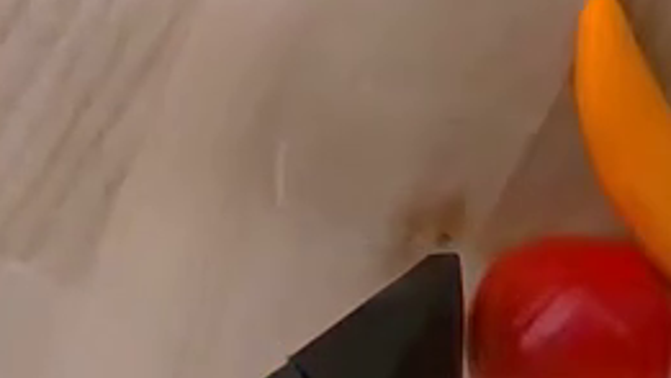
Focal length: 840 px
Q1. I need the depth offset of point [68, 232] relative to the orange pepper @ [662, 158], please. (Unit: inches)
A1. Around 1.0 inches, I think.

Q2. please estimate depth for point [631, 343]
(Unit: inches)
A2. About 3.9 inches.

Q3. depth from camera for point [466, 207]
(Unit: inches)
A3. Looks like 4.5 inches.

Q4. what's the real distance point [466, 207] to point [299, 91]
(Unit: inches)
A4. I get 1.1 inches.

